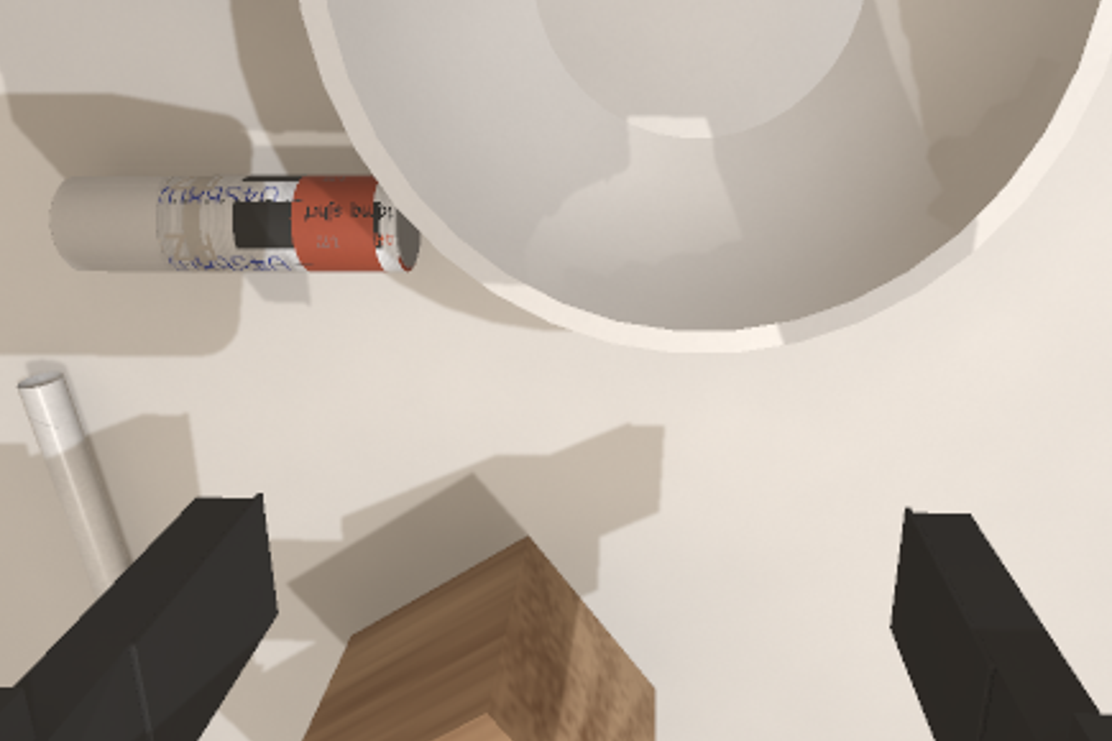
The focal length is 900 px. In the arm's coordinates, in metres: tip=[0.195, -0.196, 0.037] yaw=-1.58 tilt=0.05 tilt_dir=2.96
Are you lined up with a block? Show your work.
Block: pixel (481, 709)
Going straight down, the gripper lands at: (608, 369)
Error right in the image ≈ -0.016 m
Error up in the image ≈ -0.033 m
Image right, in the arm's axes = (cos(yaw), sin(yaw)) = (cos(-1.58), sin(-1.58)) = (-0.009, -1.000)
Image up, in the arm's axes = (-sin(yaw), cos(yaw)) = (1.000, -0.009)
Move = error right × image right + error up × image up = -0.016 × (-0.009, -1.000) + (-0.033) × (1.000, -0.009) = (-0.033, 0.016) m
Target = tip + move = (0.195, -0.196) + (-0.033, 0.016) = (0.162, -0.180) m
Distance to move = √((-0.033)² + 0.016²) = 0.037 m
Lined up (within 0.02 m)? 0.037 ≥ 0.02, so no
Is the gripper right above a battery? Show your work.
Battery: pixel (231, 223)
Going straight down, the gripper lands at: (608, 369)
Error right in the image ≈ -0.053 m
Error up in the image ≈ 0.029 m
Image right, in the arm's axes = (cos(yaw), sin(yaw)) = (cos(-1.58), sin(-1.58)) = (-0.009, -1.000)
Image up, in the arm's axes = (-sin(yaw), cos(yaw)) = (1.000, -0.009)
Move = error right × image right + error up × image up = -0.053 × (-0.009, -1.000) + 0.029 × (1.000, -0.009) = (0.029, 0.053) m
Target = tip + move = (0.195, -0.196) + (0.029, 0.053) = (0.224, -0.143) m
Distance to move = √(0.029² + 0.053²) = 0.060 m
Lined up (within 0.02 m)? 0.060 ≥ 0.02, so no
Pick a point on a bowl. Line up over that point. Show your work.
Bowl: pixel (711, 57)
Going straight down, the gripper lands at: (608, 369)
Error right in the image ≈ 0.015 m
Error up in the image ≈ 0.051 m
Image right, in the arm's axes = (cos(yaw), sin(yaw)) = (cos(-1.58), sin(-1.58)) = (-0.009, -1.000)
Image up, in the arm's axes = (-sin(yaw), cos(yaw)) = (1.000, -0.009)
Move = error right × image right + error up × image up = 0.015 × (-0.009, -1.000) + 0.051 × (1.000, -0.009) = (0.051, -0.015) m
Target = tip + move = (0.195, -0.196) + (0.051, -0.015) = (0.246, -0.211) m
Distance to move = √(0.051² + (-0.015)²) = 0.053 m
Lined up before moving (within 0.02 m)? 0.053 ≥ 0.02, so no
